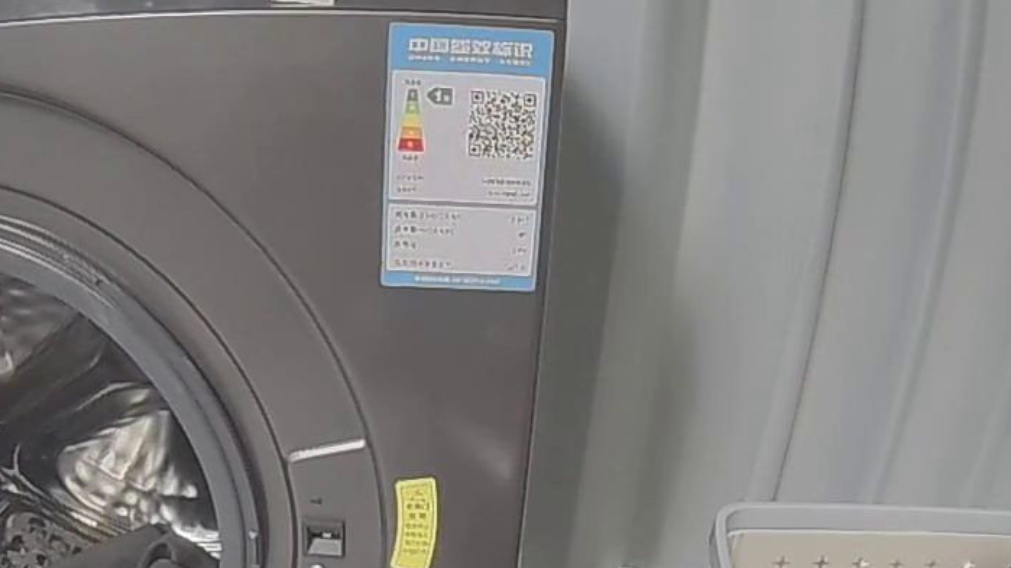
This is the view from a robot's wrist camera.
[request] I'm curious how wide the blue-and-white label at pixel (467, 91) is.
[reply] Approximately 0.066m
